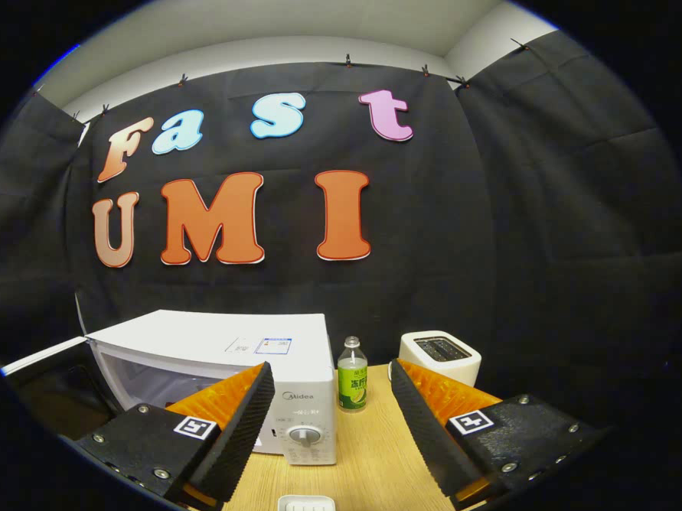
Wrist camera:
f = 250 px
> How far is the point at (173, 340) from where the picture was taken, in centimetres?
29.5 cm
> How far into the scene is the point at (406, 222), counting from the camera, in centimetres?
73.5 cm
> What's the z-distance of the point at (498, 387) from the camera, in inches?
25.3 in
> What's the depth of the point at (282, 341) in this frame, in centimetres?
33.3 cm
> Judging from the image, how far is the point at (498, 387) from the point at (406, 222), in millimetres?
779 mm
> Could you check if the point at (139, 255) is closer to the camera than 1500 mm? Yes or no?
yes
